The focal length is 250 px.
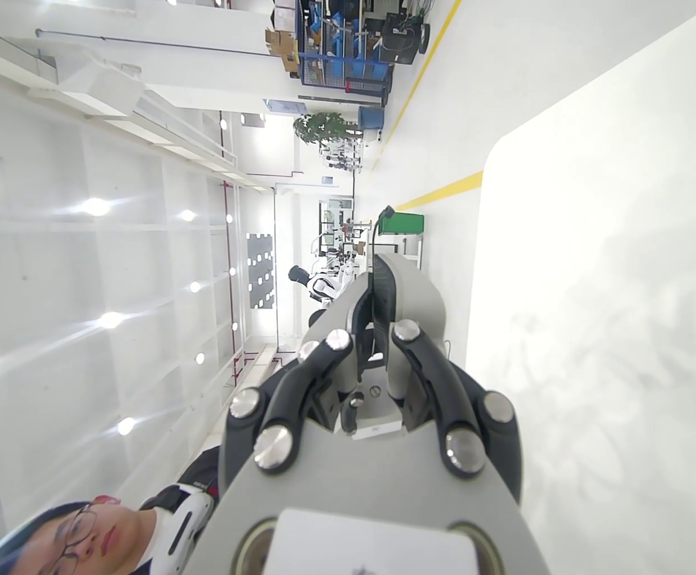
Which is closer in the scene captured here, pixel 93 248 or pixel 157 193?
pixel 93 248

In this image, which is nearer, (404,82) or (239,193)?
(404,82)

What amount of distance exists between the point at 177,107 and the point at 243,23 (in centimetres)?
248.3

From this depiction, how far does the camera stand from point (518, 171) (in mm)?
316

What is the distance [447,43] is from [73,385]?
687.9 cm

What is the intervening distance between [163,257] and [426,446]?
7187mm

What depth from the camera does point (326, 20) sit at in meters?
3.65

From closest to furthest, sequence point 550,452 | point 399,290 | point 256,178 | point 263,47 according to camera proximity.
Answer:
point 399,290, point 550,452, point 263,47, point 256,178

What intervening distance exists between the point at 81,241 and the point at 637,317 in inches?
254.93

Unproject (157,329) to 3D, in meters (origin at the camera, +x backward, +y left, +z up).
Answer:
(-5.888, 4.018, -0.867)

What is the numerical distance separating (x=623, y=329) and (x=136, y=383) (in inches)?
279.95

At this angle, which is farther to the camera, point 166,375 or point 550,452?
point 166,375

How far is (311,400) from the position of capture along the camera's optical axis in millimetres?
78

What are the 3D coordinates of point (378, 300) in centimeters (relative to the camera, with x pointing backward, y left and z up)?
(-11.3, -1.5, -0.5)

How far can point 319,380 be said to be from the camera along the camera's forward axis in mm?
81

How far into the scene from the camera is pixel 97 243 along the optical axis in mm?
4833

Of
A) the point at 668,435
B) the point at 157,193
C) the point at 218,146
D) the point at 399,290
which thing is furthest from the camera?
the point at 218,146

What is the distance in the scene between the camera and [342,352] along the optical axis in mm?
85

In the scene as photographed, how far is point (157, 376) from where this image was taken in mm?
5809

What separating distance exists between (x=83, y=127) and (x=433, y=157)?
600.6cm

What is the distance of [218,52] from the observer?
432.1 cm

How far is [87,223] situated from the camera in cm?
469.5

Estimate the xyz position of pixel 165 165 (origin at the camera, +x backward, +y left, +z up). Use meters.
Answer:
(-6.010, 4.137, 2.821)
